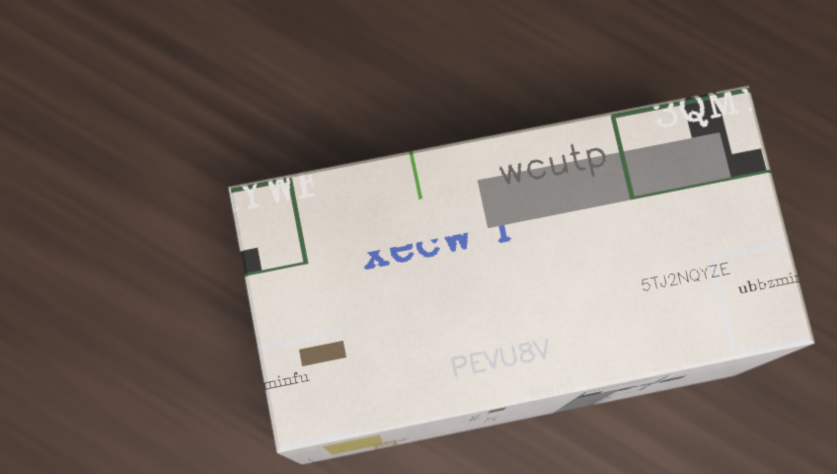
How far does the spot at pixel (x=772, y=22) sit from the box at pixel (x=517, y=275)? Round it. About 0.14 metres apart.
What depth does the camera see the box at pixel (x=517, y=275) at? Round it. Close to 0.31 metres.
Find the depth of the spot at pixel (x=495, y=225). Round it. Its depth is about 0.31 metres.
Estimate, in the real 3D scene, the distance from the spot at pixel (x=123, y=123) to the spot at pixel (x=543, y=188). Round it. About 0.14 metres apart.
